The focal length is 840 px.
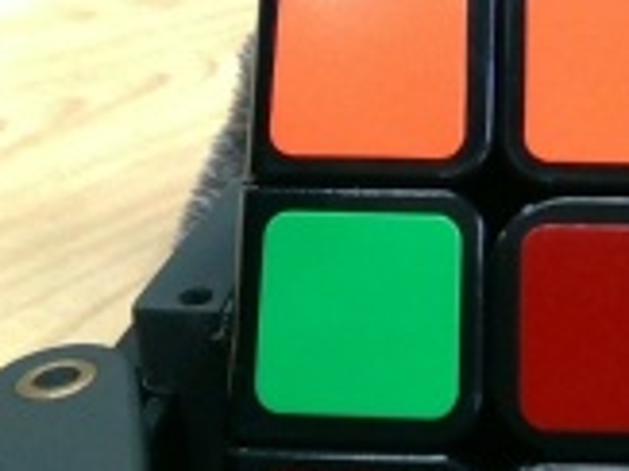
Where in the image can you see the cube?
(623, 322)

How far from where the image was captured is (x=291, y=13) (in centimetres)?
7.7

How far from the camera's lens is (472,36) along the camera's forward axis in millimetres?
73

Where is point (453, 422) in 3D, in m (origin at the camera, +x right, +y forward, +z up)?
(0.012, 0.070, -0.016)

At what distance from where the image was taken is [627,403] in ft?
0.218

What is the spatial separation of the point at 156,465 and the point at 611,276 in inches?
1.69

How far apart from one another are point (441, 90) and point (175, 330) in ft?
0.108

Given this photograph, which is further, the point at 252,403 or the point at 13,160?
the point at 13,160

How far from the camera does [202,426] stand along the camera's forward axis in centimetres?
8.3

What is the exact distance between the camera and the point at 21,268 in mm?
285

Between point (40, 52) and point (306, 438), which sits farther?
point (40, 52)

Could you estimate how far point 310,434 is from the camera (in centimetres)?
7.4

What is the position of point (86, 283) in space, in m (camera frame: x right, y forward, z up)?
(-0.071, 0.288, -0.015)

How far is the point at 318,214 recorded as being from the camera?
0.075 meters

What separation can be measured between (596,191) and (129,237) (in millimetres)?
256

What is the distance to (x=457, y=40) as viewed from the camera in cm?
7.3

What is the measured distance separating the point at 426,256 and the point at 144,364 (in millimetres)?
29

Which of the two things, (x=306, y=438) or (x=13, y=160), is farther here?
(x=13, y=160)
